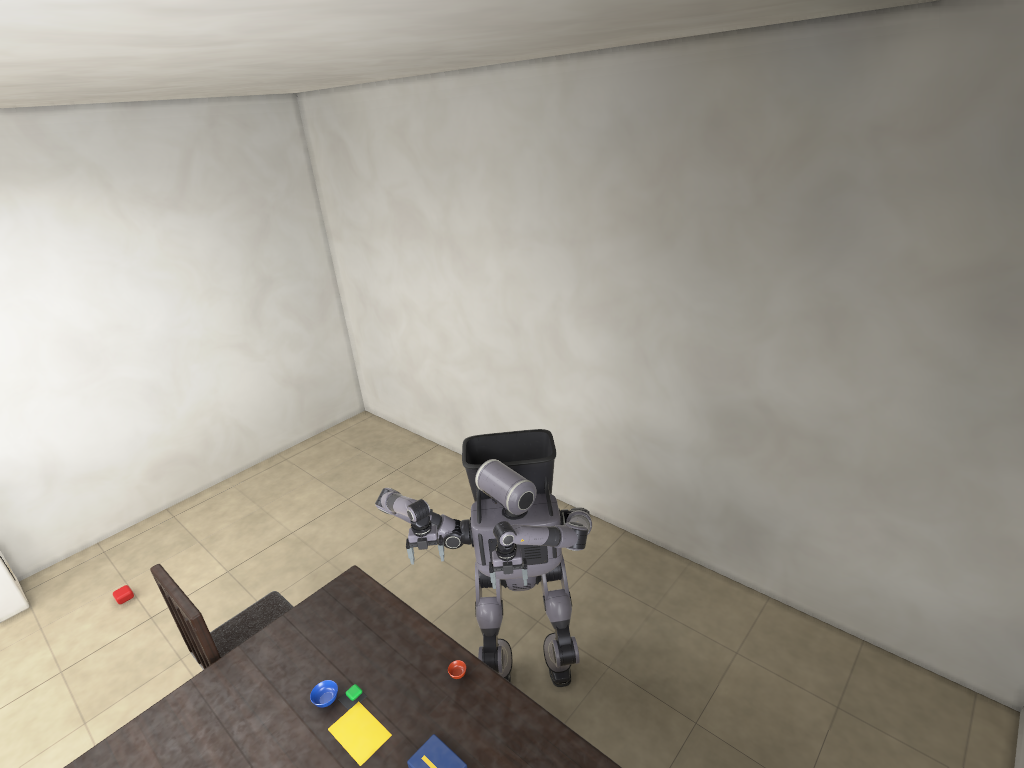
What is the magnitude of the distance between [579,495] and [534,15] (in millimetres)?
2984

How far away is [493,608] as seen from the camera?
8.096ft

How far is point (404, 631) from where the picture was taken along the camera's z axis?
215.4cm

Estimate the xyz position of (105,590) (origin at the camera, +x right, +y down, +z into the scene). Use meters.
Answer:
(-2.526, 1.283, 3.538)

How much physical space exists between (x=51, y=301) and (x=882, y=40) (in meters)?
4.364

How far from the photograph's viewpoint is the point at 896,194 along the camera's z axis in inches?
80.68

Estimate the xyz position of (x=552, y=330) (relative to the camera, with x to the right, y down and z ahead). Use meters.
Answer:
(0.243, -0.321, 3.420)

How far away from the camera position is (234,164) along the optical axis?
13.219 feet

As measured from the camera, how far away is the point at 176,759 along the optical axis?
5.849ft

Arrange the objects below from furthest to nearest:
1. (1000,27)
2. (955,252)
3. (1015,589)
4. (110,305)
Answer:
1. (110,305)
2. (1015,589)
3. (955,252)
4. (1000,27)

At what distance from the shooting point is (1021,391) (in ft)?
6.648

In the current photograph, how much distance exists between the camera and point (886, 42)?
1909 mm

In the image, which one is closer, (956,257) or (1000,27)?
(1000,27)

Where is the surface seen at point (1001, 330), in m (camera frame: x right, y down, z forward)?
(1.718, -0.188, 1.998)

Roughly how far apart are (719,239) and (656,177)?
0.411 m

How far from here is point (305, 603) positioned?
2.316 metres

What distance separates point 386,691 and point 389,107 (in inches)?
129.52

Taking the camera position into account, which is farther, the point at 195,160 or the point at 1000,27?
the point at 195,160

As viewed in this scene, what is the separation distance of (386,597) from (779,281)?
6.925ft

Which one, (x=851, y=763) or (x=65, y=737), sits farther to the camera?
(x=65, y=737)

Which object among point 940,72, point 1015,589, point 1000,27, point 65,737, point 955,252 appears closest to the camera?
point 1000,27

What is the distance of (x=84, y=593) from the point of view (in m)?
3.528

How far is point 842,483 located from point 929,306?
2.895 feet
